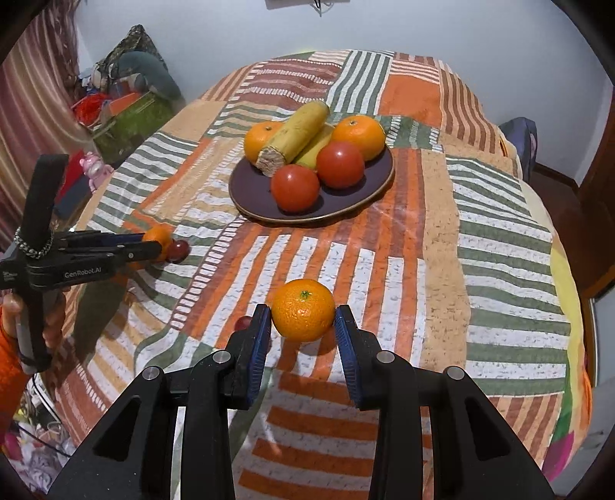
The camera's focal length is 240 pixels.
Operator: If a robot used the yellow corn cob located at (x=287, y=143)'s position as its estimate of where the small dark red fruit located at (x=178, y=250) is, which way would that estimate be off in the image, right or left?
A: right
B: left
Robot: A
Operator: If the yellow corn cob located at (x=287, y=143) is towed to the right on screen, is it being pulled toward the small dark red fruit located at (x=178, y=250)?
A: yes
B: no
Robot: B
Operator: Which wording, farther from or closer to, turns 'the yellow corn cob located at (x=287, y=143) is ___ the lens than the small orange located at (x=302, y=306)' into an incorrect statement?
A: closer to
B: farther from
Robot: A
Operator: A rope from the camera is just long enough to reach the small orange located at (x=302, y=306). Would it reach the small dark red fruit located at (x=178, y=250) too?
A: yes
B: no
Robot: B
